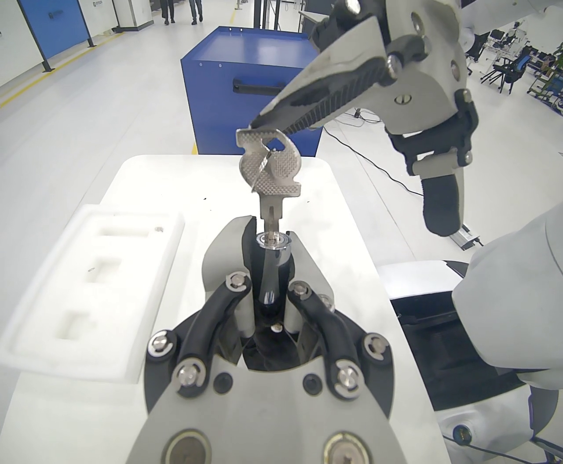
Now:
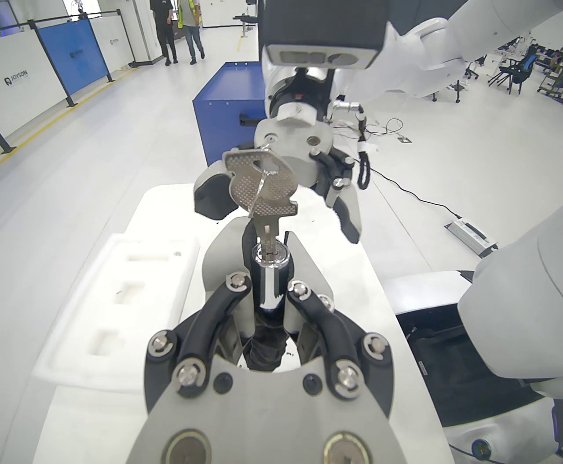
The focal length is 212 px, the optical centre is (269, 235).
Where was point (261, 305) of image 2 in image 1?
moved
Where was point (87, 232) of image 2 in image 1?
[61, 207]
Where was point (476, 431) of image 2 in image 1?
[457, 417]
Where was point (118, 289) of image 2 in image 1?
[91, 266]
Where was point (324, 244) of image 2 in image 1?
[319, 226]
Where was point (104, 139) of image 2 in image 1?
[82, 107]
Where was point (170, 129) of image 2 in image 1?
[155, 100]
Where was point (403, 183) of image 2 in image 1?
[394, 172]
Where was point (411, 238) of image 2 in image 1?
[397, 228]
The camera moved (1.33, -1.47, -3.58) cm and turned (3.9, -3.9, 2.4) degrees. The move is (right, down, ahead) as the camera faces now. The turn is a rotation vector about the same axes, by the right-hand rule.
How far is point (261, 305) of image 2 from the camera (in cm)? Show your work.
Match in image 1: it moved, so can't triangulate
Depth by eye ≈ 10.2 cm
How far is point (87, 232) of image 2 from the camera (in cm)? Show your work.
Match in image 1: (61, 207)
Lens distortion: too large to triangulate
Depth by eye ≈ 134.1 cm
